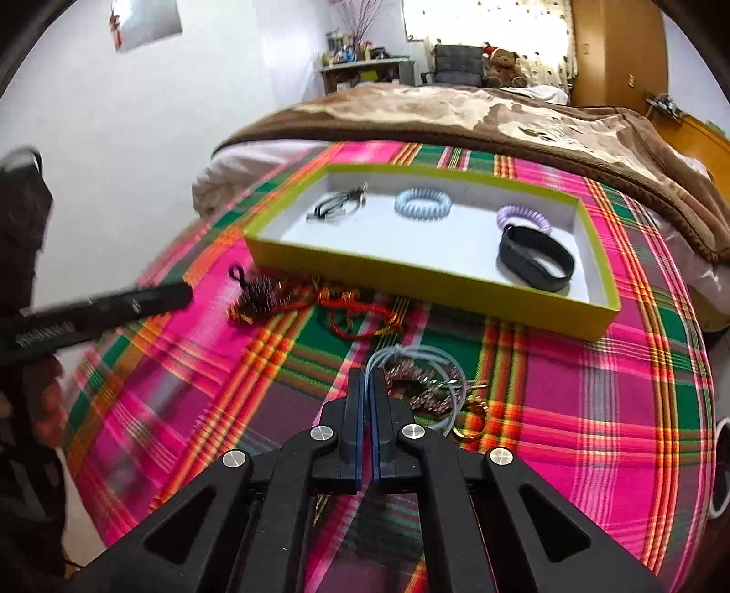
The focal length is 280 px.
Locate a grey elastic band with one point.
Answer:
(424, 365)

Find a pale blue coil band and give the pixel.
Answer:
[422, 204]

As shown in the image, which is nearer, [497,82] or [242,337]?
[242,337]

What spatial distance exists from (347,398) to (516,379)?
0.101 meters

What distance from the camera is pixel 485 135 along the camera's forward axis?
44.5cm

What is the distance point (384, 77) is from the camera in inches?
73.36

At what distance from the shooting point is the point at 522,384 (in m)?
0.135

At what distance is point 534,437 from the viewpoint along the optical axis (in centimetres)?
11.4

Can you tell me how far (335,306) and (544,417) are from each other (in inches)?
5.56

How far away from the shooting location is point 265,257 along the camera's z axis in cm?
21.5

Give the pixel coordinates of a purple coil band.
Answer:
(524, 214)

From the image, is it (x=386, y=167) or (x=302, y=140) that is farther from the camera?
(x=302, y=140)

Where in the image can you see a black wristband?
(536, 258)

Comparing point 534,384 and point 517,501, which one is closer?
point 517,501

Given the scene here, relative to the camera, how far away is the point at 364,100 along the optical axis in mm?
888

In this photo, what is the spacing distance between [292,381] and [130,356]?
0.544 ft

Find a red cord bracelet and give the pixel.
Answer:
(361, 315)

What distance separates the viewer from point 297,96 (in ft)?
5.573

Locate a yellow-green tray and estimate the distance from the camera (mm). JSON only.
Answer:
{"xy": [429, 276], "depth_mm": 160}

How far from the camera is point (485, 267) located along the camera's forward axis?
19.5 centimetres

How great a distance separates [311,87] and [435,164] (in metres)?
2.256

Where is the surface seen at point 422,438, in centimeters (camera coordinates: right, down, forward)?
(1.7, 3.8, 7.3)

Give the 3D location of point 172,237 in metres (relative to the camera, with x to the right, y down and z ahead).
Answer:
(-1.004, -0.363, 1.202)
